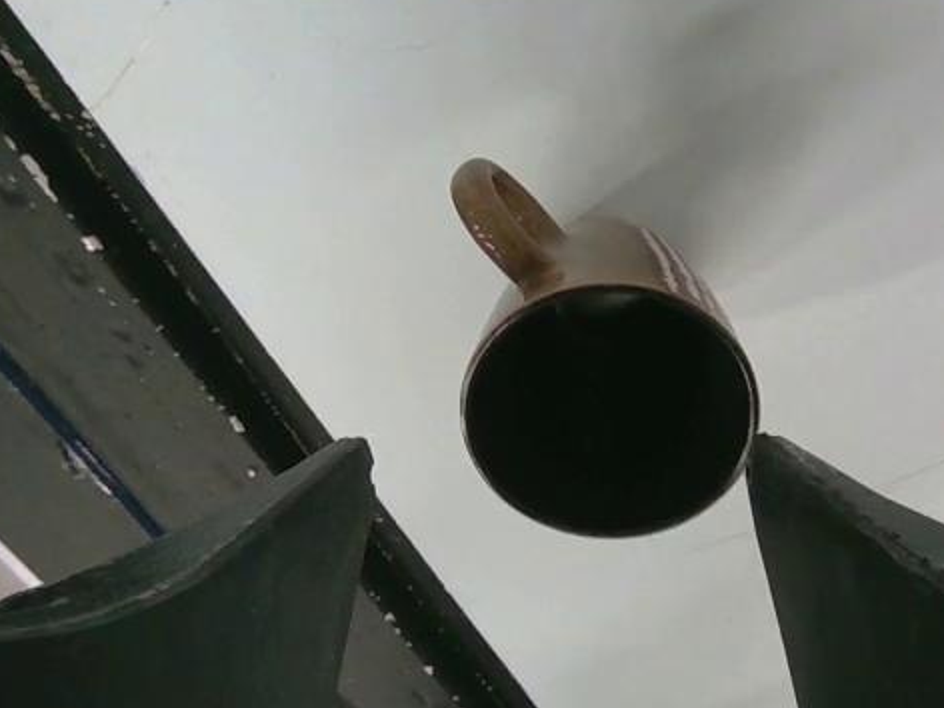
Estimate the straight-line distance from the gripper tips to the brown mug located at (607, 401).
8.0 cm.
